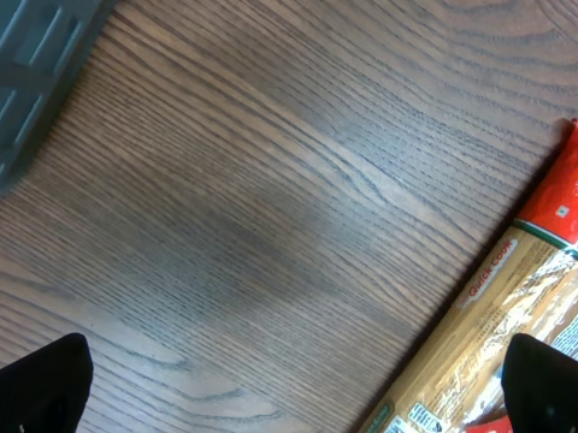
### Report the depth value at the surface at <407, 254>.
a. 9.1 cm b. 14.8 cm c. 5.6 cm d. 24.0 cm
d

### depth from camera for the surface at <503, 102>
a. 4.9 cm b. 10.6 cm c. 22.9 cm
c

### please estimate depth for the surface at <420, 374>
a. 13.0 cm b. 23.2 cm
b

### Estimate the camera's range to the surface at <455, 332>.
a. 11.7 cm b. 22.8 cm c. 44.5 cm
b

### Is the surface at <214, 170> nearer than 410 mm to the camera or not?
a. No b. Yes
b

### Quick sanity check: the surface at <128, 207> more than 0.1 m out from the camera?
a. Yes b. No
a

